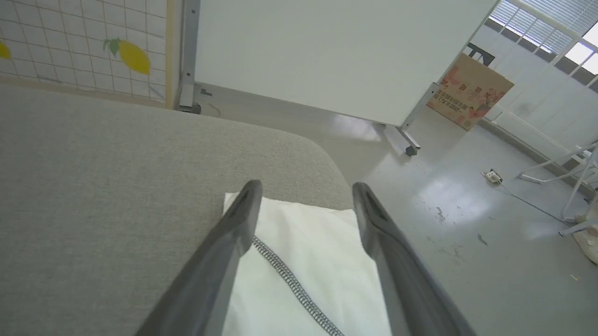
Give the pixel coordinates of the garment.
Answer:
(318, 251)

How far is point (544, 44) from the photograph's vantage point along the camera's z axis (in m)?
2.04

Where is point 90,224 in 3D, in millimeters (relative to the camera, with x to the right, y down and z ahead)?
(-162, 44, 172)

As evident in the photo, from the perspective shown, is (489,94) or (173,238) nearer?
(173,238)

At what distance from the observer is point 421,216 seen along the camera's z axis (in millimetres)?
966

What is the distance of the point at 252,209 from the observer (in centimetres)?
9.5

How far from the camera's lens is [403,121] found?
1324 millimetres

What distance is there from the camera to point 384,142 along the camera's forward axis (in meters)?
1.33

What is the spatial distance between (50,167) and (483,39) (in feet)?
10.78

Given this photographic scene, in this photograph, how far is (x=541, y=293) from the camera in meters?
0.89

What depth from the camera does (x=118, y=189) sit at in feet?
0.65

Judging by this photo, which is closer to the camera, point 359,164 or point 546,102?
point 359,164

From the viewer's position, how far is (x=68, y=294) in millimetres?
141

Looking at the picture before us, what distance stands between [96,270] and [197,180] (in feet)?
0.36

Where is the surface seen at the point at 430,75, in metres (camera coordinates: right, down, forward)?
(0.664, -0.465, 1.139)

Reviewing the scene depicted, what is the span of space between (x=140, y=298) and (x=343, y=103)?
1.13m

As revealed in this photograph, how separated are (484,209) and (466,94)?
126.2 centimetres

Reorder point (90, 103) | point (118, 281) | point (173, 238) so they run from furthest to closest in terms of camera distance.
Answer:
point (90, 103), point (173, 238), point (118, 281)
